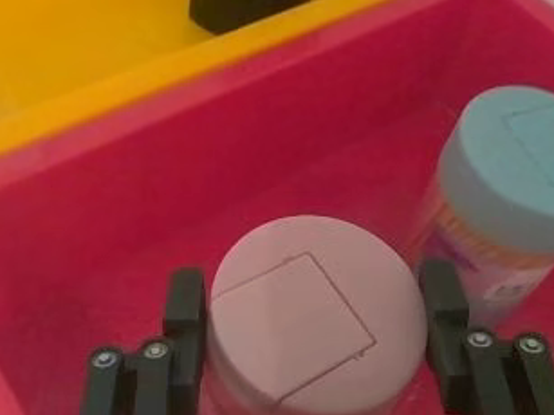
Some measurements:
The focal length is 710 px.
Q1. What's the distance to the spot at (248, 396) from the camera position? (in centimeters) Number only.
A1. 16.1

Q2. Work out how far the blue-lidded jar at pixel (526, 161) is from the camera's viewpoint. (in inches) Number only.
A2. 7.6

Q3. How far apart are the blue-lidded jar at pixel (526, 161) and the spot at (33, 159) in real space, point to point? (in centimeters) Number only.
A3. 13.2

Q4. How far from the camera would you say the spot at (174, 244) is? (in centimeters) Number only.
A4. 25.3

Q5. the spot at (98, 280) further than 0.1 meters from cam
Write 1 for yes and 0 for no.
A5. 1

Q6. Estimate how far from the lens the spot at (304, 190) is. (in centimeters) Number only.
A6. 27.6

